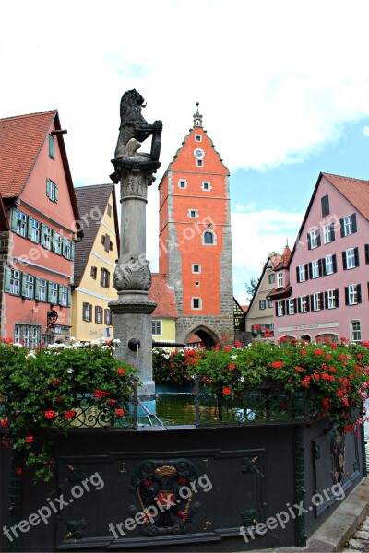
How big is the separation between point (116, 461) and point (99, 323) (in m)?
23.6

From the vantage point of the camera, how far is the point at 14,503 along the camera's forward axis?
4.26 metres

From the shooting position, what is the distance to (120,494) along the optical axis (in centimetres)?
442

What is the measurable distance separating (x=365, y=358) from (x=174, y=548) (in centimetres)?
367

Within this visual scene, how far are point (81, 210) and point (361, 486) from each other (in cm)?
2422

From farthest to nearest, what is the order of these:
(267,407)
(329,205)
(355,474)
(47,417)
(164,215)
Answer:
(164,215)
(329,205)
(355,474)
(267,407)
(47,417)

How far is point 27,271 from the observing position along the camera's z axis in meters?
19.9

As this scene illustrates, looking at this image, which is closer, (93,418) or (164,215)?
(93,418)

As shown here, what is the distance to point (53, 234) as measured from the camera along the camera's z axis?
22.6 m

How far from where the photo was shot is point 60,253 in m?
23.1

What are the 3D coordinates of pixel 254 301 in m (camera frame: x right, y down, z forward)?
(6.48, 2.36, 47.53)

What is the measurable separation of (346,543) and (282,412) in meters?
1.63

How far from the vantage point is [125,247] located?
718 centimetres

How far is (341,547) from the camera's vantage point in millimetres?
5004

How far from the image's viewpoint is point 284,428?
4840 mm

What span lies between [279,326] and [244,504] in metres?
33.2

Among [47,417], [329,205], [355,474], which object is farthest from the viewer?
[329,205]

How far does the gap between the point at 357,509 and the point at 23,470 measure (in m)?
3.79

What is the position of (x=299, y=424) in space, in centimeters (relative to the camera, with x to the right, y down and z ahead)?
(108, 139, 479)

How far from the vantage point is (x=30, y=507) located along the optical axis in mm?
4328

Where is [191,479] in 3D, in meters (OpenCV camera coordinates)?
(0.06, 1.80, 4.52)

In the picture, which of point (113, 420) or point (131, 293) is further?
point (131, 293)

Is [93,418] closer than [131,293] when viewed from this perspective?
Yes
